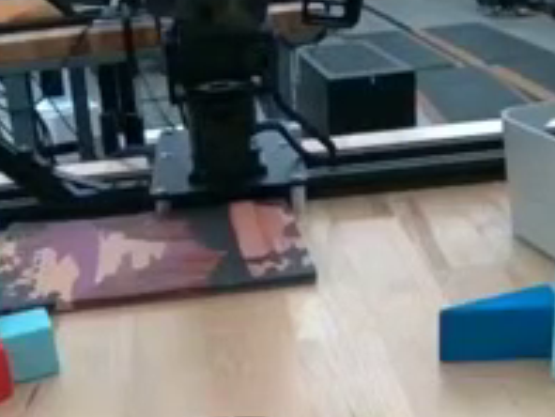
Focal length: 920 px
[request] How far does the camera sit from point (164, 170)? Answer in cm. Use a full sentence.
[reply] The camera sees point (164, 170) at a depth of 75 cm.
[request] How far does the camera sit from point (252, 311)? Answer in cm. Use a full sentence.
[reply] The camera sees point (252, 311) at a depth of 56 cm.
[request] How far does the camera sit from point (150, 412)? Answer in cm. Use a full sentence.
[reply] The camera sees point (150, 412) at a depth of 45 cm.
[request] How far does the camera sit from point (269, 325)? Answer in cm. Use a full sentence.
[reply] The camera sees point (269, 325) at a depth of 53 cm.
